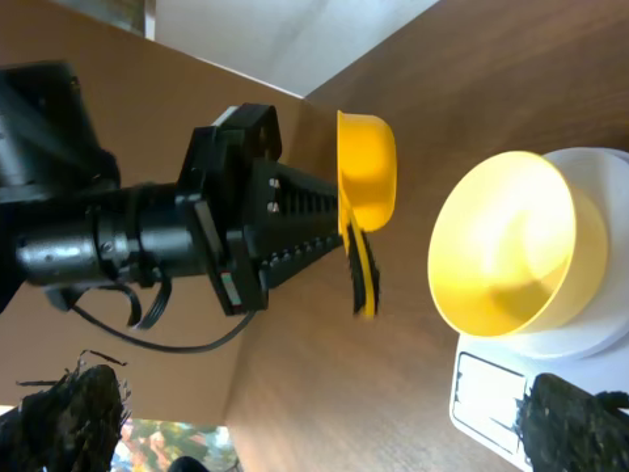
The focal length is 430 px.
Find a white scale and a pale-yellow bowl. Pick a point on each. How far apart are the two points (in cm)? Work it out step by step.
White scale: at (615, 352), depth ≈ 24.1 cm
Pale-yellow bowl: at (519, 240), depth ≈ 29.9 cm
Difference in the image plane ≈ 6.9 cm
Depth difference = 29.9 - 24.1 = 5.8 cm
Total distance = √(difference in the image plane² + depth difference²) = √(6.9² + 5.8²) = 9.0 cm
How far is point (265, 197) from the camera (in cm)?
23.4
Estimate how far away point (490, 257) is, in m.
0.317
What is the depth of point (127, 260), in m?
0.229
